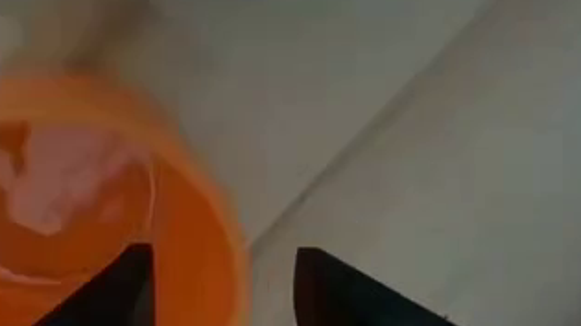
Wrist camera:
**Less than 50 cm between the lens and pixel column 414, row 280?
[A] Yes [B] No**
A

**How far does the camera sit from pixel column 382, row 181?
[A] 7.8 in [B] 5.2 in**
A

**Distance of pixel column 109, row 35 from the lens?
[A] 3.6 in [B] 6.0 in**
B

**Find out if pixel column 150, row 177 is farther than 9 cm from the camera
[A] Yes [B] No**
A

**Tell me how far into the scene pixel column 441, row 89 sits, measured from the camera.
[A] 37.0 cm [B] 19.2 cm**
B

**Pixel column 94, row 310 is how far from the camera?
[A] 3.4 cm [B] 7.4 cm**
B

